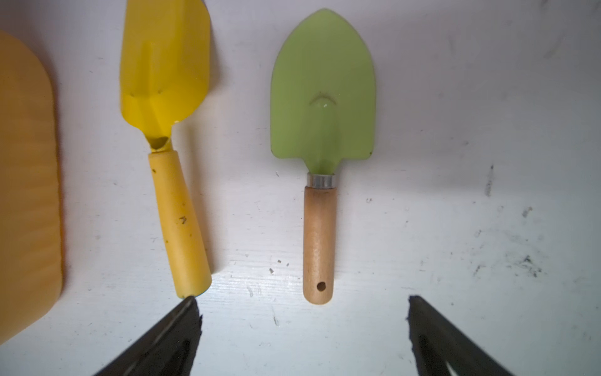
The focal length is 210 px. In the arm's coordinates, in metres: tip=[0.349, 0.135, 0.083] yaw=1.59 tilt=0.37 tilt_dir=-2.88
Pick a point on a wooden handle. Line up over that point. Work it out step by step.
Wooden handle: at (320, 238)
Going straight down, the gripper lands at: (308, 257)
Offset right in the image ≈ 0.008 m
Offset up in the image ≈ 0.014 m
Image right, in the arm's axes = (cos(yaw), sin(yaw)) = (cos(1.59), sin(1.59)) = (-0.019, 1.000)
Image up, in the arm's axes = (-sin(yaw), cos(yaw)) = (-1.000, -0.019)
Move = offset right * image right + offset up * image up = 0.008 * (-0.019, 1.000) + 0.014 * (-1.000, -0.019) = (-0.014, 0.008) m
New position = tip + move = (0.349, 0.135) + (-0.014, 0.008) = (0.335, 0.143) m
Length of the move = sqrt((-0.014)^2 + 0.008^2) = 0.016 m
Lined up before moving (within 0.02 m)? 0.016 < 0.02, so yes
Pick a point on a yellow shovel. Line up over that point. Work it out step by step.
Yellow shovel: at (165, 65)
Going straight down, the gripper lands at: (308, 257)
Offset right in the image ≈ -0.086 m
Offset up in the image ≈ 0.116 m
Image right, in the arm's axes = (cos(yaw), sin(yaw)) = (cos(1.59), sin(1.59)) = (-0.019, 1.000)
Image up, in the arm's axes = (-sin(yaw), cos(yaw)) = (-1.000, -0.019)
Move = offset right * image right + offset up * image up = -0.086 * (-0.019, 1.000) + 0.116 * (-1.000, -0.019) = (-0.114, -0.088) m
New position = tip + move = (0.349, 0.135) + (-0.114, -0.088) = (0.235, 0.047) m
Length of the move = sqrt((-0.114)^2 + (-0.088)^2) = 0.144 m
Lined up before moving (within 0.02 m)? 0.144 >= 0.02, so no
